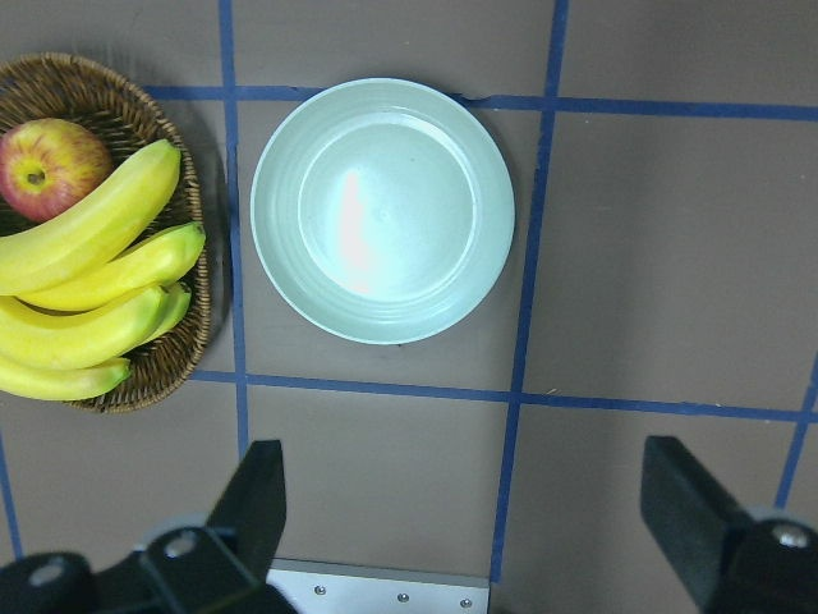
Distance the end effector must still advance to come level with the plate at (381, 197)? 31.5 cm
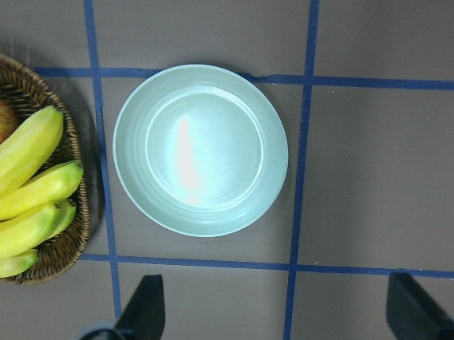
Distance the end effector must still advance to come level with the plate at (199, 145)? 28.6 cm
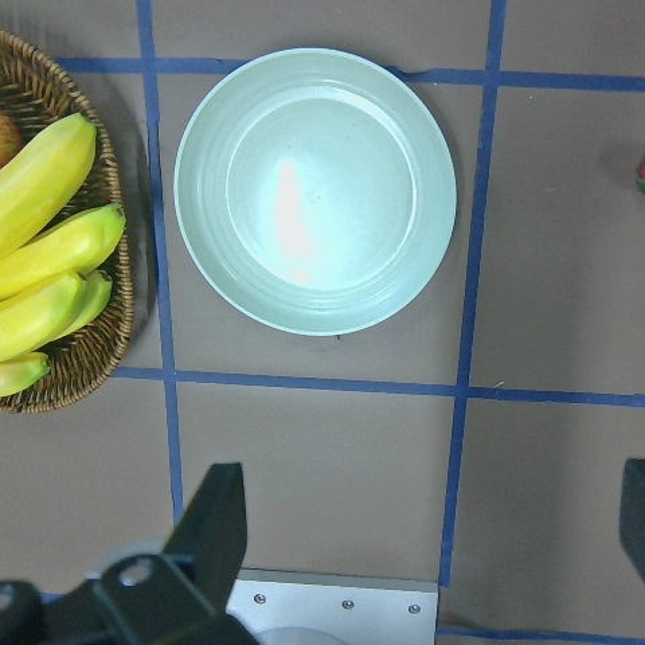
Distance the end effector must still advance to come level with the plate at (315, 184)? 31.2 cm
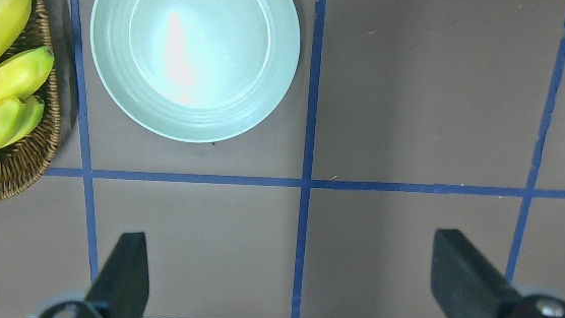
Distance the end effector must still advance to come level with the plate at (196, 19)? 31.7 cm
